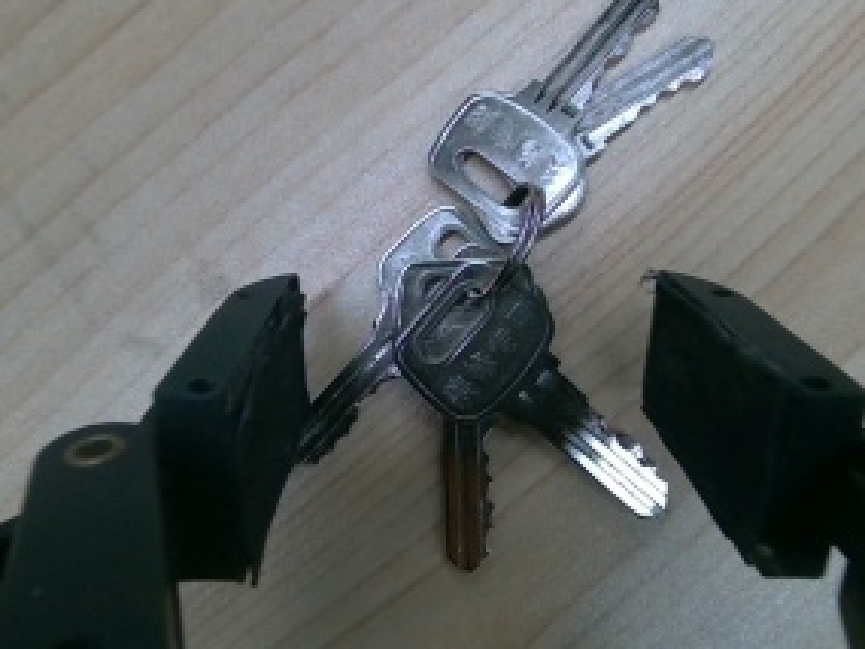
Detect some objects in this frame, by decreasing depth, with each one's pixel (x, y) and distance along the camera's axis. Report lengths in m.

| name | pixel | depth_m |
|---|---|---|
| metal key ring | [532, 198] | 0.114 |
| metal key | [332, 413] | 0.112 |
| metal key | [474, 359] | 0.109 |

